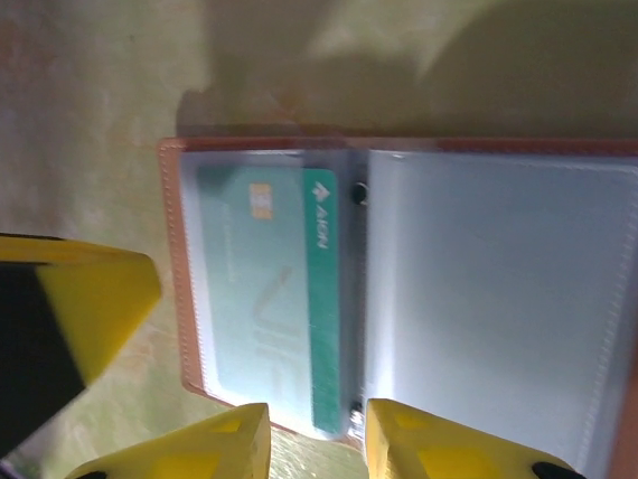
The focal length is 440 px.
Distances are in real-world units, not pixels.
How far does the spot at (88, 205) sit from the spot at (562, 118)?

Best guess: 18.9 cm.

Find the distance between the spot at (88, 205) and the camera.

The camera is 19.8 cm from the spot at (88, 205).

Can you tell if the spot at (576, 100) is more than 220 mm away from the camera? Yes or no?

no

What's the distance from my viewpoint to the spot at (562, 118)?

The spot at (562, 118) sits about 9.9 cm away.

